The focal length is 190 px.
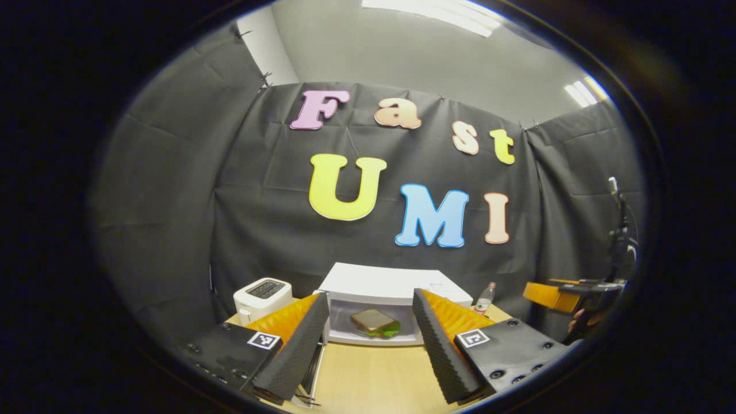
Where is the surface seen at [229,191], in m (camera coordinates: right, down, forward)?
(-0.676, -0.109, 0.700)

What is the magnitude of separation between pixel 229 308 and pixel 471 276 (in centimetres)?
132.9

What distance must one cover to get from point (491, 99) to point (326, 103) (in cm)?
208.0

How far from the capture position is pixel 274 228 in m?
0.73

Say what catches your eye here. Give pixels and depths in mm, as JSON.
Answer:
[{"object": "open microwave", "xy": [390, 287], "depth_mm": 492}, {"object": "sandwich", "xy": [375, 323], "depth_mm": 537}]

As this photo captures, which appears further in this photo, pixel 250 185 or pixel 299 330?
pixel 250 185

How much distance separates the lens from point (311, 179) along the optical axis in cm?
79.9

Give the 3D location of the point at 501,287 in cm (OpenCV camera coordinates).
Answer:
(76.8, 50.4, 76.6)

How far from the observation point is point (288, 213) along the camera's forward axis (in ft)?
2.47

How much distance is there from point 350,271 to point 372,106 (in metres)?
0.98

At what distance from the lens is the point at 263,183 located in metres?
0.75

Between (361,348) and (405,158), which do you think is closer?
(361,348)

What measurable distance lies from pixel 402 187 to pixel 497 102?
214.7 cm

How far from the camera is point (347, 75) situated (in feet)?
5.90

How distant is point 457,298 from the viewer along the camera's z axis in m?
0.42

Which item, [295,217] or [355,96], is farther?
[355,96]

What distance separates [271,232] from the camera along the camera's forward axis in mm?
729

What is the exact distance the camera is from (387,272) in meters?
0.63
